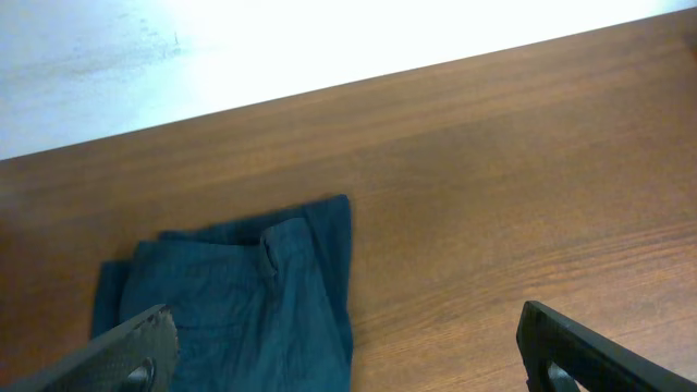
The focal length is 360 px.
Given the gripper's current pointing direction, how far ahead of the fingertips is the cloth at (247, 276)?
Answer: Looks like 25.0cm.
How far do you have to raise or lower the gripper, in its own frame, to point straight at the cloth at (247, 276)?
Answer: Go 18.5cm down.
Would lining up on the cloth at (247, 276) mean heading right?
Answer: No.
